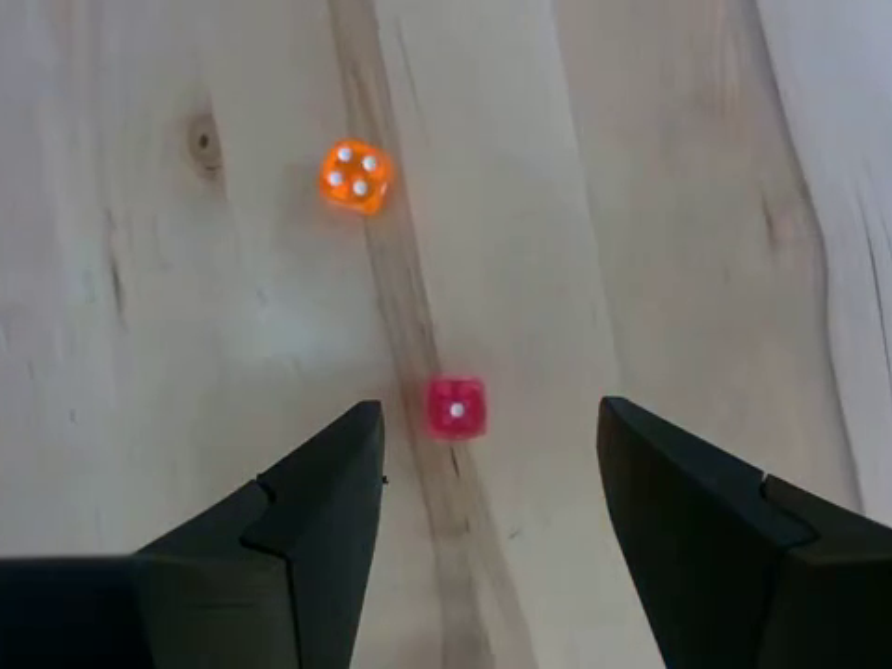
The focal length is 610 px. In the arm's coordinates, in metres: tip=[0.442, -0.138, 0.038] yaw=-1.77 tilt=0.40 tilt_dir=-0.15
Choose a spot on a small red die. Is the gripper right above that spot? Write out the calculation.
Small red die: pixel (456, 402)
Where the gripper would land: (493, 413)
Gap right in the picture ≈ -0.010 m
Gap up in the picture ≈ 0.004 m
Picture right, in the arm's axes = (cos(yaw), sin(yaw)) = (cos(-1.77), sin(-1.77)) = (-0.198, -0.980)
Picture up, in the arm's axes = (-sin(yaw), cos(yaw)) = (0.980, -0.198)
Move = gap right × picture right + gap up × picture up = -0.010 × (-0.198, -0.980) + 0.004 × (0.980, -0.198) = (0.006, 0.009) m
Goal = tip + move = (0.442, -0.138) + (0.006, 0.009) = (0.448, -0.129) m
Length of the move = √(0.006² + 0.009²) = 0.011 m
Lined up (within 0.02 m)? 0.011 < 0.02, so yes
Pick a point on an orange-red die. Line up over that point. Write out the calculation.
Orange-red die: pixel (357, 166)
Where the gripper would land: (493, 413)
Gap right in the picture ≈ -0.032 m
Gap up in the picture ≈ 0.058 m
Picture right, in the arm's axes = (cos(yaw), sin(yaw)) = (cos(-1.77), sin(-1.77)) = (-0.198, -0.980)
Picture up, in the arm's axes = (-sin(yaw), cos(yaw)) = (0.980, -0.198)
Move = gap right × picture right + gap up × picture up = -0.032 × (-0.198, -0.980) + 0.058 × (0.980, -0.198) = (0.063, 0.020) m
Goal = tip + move = (0.442, -0.138) + (0.063, 0.020) = (0.505, -0.118) m
Length of the move = √(0.063² + 0.020²) = 0.066 m
Already lined up (within 0.02 m)? 0.066 ≥ 0.02, so no
